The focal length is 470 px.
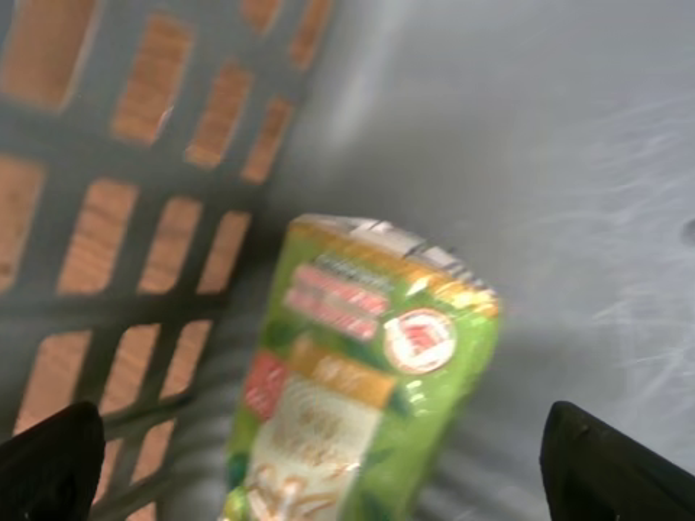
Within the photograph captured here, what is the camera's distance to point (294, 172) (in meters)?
0.156

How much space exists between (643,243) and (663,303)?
0.017 metres

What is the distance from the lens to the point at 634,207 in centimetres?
13.7

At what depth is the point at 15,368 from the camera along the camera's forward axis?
8.9 cm

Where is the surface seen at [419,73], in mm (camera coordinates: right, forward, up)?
(23, 155, 61)

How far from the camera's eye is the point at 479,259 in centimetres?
15.0

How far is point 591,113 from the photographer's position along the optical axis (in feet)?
0.462

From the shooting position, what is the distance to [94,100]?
8.5 cm

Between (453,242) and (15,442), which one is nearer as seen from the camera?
(15,442)

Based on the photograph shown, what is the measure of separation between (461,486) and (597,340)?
6.0cm

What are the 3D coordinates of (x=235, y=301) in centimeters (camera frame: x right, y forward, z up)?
(-3.7, 15.0, -1.3)

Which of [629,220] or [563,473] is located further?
[629,220]

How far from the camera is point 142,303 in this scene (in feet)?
0.380

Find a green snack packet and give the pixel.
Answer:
[356,363]

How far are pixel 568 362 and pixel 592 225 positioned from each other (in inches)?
1.60

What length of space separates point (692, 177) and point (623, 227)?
21mm

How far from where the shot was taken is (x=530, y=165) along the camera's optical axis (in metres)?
0.146

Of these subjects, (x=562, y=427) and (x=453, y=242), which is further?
(x=453, y=242)
